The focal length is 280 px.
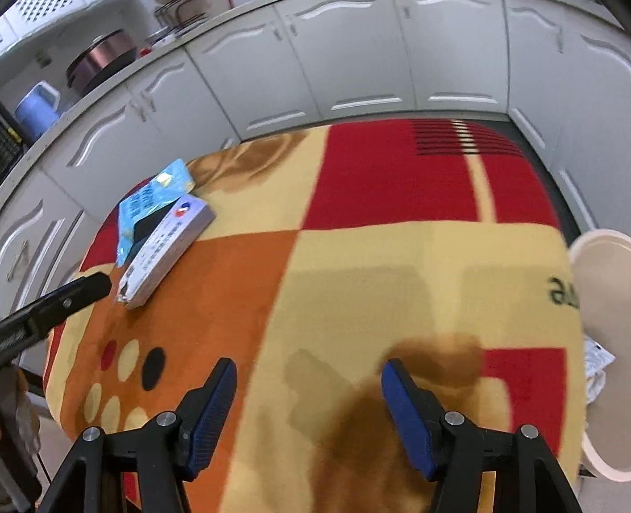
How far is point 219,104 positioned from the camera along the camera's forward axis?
3.946 feet

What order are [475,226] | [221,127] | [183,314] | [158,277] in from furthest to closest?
[221,127] → [158,277] → [183,314] → [475,226]

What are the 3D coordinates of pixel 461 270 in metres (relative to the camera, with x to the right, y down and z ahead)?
(0.084, 0.006, 0.143)

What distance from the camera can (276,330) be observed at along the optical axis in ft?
0.514

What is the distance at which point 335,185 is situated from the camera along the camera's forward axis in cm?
21.4

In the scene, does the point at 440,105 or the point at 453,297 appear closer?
the point at 453,297

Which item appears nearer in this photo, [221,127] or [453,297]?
[453,297]

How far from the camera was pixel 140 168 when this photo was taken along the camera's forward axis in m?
0.775

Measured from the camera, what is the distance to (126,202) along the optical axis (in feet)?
0.830

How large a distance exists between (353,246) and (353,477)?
5.24 inches

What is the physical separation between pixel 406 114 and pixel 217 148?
0.913 meters

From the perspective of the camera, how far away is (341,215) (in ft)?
0.635

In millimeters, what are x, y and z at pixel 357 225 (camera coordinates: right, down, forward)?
(28, -21, 184)

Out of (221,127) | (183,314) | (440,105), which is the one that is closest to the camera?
(183,314)

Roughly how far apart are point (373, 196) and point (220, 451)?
19.5 cm

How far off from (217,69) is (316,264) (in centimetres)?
132.6

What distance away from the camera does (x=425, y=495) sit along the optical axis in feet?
0.269

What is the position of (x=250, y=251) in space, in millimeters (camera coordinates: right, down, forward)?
(-48, -4, 200)

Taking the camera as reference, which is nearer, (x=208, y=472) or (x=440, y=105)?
(x=208, y=472)

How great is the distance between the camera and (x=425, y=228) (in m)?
0.166

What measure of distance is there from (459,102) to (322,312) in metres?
1.324

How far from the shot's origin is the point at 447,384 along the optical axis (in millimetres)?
111

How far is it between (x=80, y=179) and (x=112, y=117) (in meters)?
0.250
